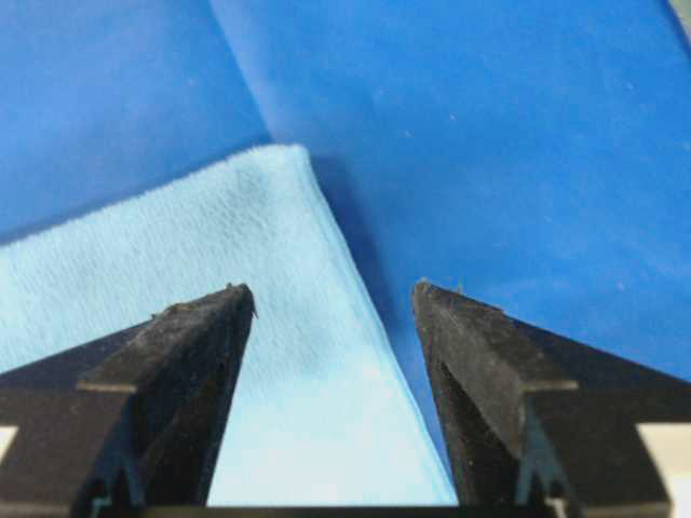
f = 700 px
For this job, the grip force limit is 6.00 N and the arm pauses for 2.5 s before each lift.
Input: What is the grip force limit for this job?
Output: The grip force limit is 6.00 N.
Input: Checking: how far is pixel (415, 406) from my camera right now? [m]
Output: About 0.221 m.
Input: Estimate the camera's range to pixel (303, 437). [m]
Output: About 0.217 m.
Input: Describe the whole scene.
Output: A light blue cloth with a fuzzy texture lies on a darker blue surface that has some creases. Two dark gripper fingers reach in from the bottom of the view, with nothing clearly held between them.
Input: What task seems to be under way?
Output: Probably handling or folding a cloth
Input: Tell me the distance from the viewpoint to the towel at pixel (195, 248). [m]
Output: About 0.225 m.
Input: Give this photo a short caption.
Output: Open gripper above a pale cloth
